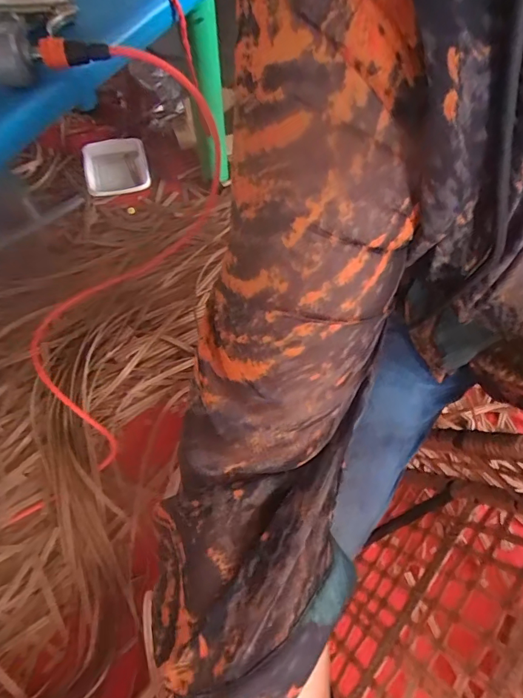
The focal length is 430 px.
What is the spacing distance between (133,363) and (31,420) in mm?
207

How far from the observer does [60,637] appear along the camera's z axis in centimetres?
71.8

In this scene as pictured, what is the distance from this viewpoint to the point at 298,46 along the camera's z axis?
13.7 centimetres

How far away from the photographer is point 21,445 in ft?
2.59

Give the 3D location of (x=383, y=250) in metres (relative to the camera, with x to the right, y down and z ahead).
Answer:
(0.048, -0.039, 0.171)

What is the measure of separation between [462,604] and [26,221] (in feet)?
3.35

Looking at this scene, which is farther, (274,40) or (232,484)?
(232,484)

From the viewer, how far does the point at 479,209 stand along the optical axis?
0.583ft

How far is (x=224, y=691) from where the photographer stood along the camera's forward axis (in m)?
0.18

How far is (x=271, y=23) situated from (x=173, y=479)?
761 millimetres

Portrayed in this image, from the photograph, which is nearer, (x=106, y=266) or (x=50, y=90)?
(x=50, y=90)

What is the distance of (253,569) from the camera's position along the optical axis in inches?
7.59

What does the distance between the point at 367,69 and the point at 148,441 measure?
30.77 inches

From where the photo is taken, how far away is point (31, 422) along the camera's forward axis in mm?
800

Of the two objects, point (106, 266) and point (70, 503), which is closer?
point (70, 503)

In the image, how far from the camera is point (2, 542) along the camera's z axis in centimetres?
74.9

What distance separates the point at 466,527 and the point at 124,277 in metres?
0.72

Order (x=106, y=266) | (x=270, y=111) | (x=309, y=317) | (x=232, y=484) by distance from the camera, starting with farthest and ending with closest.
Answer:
1. (x=106, y=266)
2. (x=232, y=484)
3. (x=309, y=317)
4. (x=270, y=111)

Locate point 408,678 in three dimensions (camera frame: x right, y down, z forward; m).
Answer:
(0.164, 0.367, 0.484)

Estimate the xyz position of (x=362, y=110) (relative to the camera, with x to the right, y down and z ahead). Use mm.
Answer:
(33, -77, 140)

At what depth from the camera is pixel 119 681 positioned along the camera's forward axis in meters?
0.70

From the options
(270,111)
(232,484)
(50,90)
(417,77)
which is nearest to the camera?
(417,77)

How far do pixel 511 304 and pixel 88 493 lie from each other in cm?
73.7
